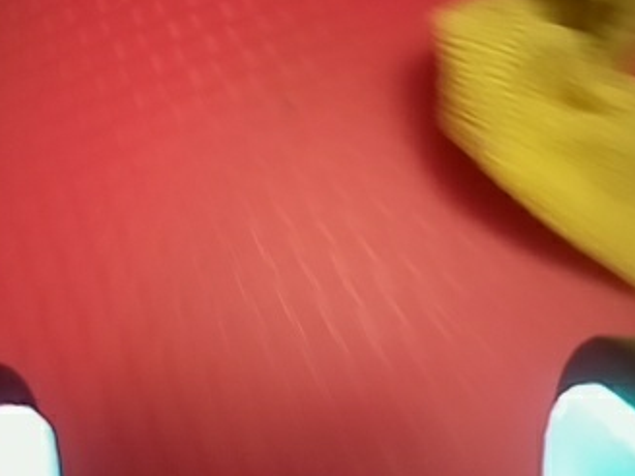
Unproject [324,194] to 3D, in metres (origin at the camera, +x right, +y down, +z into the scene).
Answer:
(0.002, -0.012, 0.181)

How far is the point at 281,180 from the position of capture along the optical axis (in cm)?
18.1

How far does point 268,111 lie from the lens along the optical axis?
184mm

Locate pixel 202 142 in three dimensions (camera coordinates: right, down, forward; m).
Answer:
(-0.033, -0.027, 0.180)

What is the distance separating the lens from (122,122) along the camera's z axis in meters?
0.18

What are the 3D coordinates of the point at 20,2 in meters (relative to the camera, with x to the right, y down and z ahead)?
(-0.090, -0.071, 0.181)

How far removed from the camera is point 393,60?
0.629ft

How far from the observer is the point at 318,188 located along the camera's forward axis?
182mm

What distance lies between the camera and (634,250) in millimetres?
171

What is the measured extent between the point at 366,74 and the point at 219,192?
5.7cm

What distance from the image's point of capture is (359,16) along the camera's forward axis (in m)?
0.19

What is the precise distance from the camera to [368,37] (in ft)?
0.63

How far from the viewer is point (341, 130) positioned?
0.609 feet
